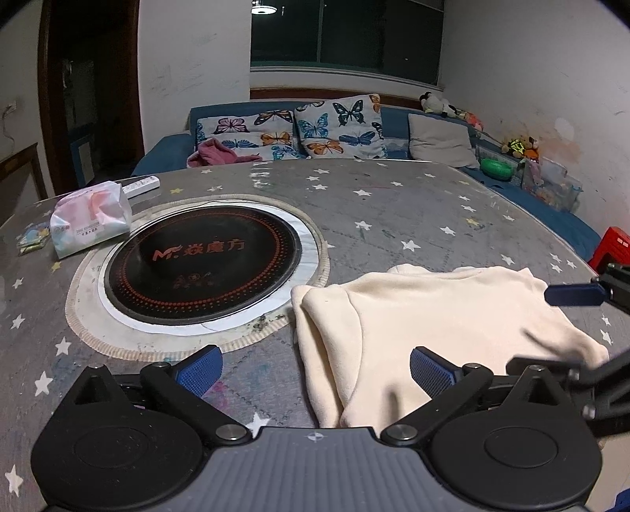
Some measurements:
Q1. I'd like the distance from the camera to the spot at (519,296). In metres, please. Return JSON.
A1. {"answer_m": 0.248}

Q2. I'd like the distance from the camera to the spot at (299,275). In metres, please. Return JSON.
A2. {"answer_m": 0.288}

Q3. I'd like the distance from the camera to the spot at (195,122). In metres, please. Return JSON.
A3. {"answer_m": 1.513}

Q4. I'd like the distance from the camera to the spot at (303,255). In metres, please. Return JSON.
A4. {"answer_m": 0.317}

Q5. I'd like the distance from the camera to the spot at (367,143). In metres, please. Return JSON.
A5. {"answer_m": 1.785}

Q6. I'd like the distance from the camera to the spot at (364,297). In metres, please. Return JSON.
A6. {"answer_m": 0.231}

